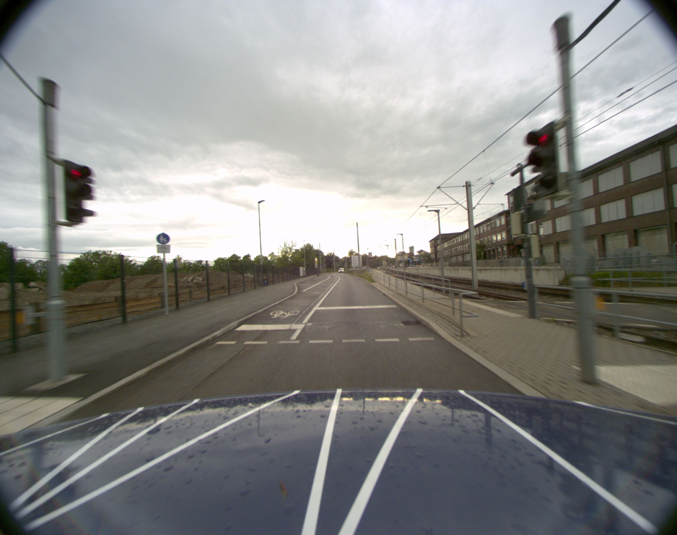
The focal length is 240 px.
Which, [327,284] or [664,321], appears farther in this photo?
[327,284]

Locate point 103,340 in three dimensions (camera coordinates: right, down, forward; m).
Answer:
(-5.88, 1.74, 5.91)

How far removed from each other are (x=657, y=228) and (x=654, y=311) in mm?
36313

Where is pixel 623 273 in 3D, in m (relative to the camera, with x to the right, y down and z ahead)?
(14.39, 0.19, 12.05)

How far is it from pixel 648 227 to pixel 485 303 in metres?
37.9

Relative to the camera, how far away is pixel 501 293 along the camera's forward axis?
526 inches

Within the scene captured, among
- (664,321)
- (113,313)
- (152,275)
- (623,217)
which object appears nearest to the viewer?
(664,321)

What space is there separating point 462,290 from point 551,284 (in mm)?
5527

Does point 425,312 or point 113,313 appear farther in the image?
point 113,313

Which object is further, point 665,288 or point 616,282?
point 616,282

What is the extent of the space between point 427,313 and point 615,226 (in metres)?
44.1

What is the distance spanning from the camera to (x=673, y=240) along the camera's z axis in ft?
87.7

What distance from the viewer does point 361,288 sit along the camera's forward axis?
18.2 metres

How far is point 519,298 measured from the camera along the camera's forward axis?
11.7m

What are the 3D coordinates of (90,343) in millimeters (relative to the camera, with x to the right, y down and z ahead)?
(-5944, 1743, 5672)

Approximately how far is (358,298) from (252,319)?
601cm

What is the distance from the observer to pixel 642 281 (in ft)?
39.5

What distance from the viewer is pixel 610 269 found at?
12460 millimetres

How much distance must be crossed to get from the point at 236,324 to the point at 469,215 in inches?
641

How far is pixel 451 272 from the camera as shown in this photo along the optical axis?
31.8 m

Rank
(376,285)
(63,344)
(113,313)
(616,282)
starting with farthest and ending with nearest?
1. (376,285)
2. (616,282)
3. (113,313)
4. (63,344)

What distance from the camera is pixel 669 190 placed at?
26.8 metres

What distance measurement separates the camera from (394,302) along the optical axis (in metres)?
10.0
